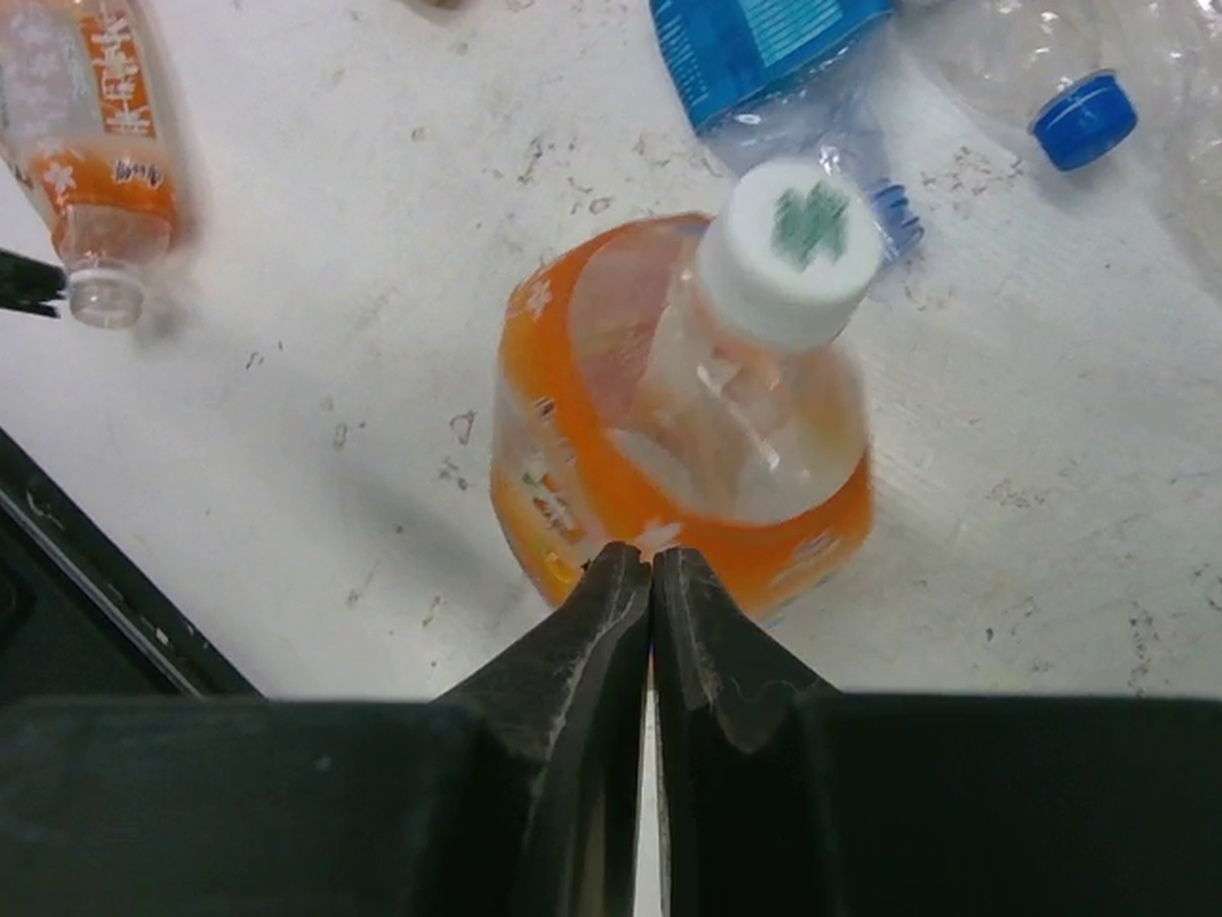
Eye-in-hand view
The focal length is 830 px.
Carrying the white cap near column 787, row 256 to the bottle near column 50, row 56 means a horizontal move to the left in the frame.
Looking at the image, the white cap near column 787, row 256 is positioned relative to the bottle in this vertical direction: down.
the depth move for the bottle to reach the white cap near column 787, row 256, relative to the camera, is closer
